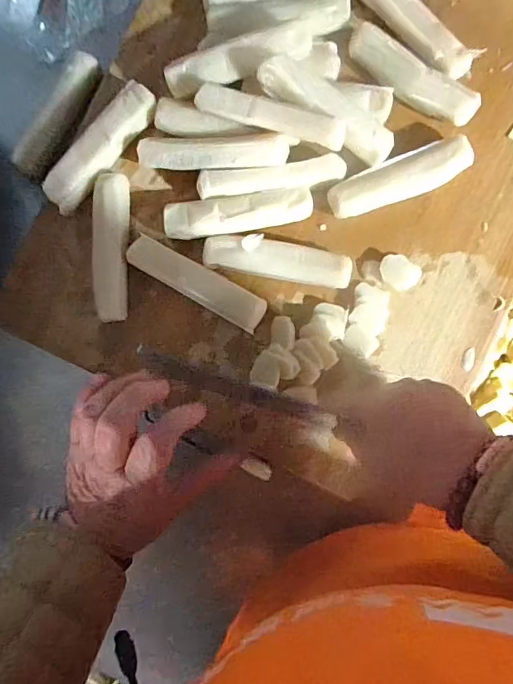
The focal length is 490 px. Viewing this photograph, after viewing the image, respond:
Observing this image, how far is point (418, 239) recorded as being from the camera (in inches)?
17.62

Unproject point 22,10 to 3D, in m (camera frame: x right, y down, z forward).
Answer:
(-0.239, -0.339, 0.499)

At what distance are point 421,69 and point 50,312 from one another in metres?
0.402

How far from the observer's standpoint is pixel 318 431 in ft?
1.464

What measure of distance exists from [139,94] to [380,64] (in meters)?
0.217

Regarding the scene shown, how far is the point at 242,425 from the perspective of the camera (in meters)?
0.450

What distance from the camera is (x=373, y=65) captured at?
17.23 inches

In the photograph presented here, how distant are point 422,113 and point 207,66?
0.197 m

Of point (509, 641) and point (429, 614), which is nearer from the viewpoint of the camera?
point (509, 641)

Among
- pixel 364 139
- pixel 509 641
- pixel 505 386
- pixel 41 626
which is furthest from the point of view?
pixel 505 386

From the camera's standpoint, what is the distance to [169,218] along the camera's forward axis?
43.4cm

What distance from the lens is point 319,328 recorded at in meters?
0.437

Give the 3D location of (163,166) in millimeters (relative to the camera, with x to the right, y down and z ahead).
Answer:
(-84, -159, 443)

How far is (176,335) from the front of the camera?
0.454 m

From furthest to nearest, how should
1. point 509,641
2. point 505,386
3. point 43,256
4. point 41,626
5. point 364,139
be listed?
point 505,386 → point 43,256 → point 364,139 → point 41,626 → point 509,641

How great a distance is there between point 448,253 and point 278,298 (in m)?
0.160

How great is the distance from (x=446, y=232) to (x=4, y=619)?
445mm

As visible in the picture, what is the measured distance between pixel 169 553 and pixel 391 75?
0.490 metres

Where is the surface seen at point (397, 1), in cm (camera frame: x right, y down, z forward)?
(12.4, -29.9, 42.9)

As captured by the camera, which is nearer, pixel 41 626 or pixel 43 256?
pixel 41 626

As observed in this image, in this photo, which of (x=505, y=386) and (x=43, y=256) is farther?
(x=505, y=386)

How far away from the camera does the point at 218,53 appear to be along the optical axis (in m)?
0.418

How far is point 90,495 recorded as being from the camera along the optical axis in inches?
12.88
